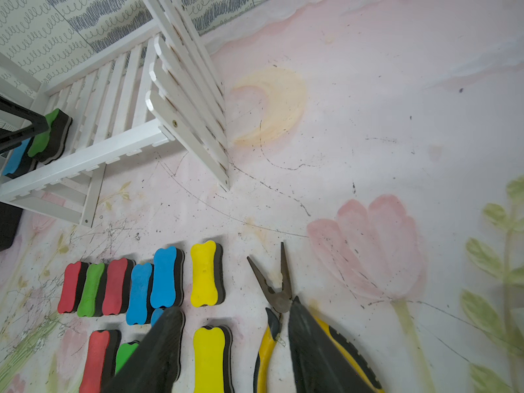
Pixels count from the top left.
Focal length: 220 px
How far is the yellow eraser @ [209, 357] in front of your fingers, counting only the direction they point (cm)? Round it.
approximately 7 cm
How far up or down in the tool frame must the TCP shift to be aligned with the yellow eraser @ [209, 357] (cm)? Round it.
down: 16 cm
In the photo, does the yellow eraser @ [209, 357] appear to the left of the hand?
yes
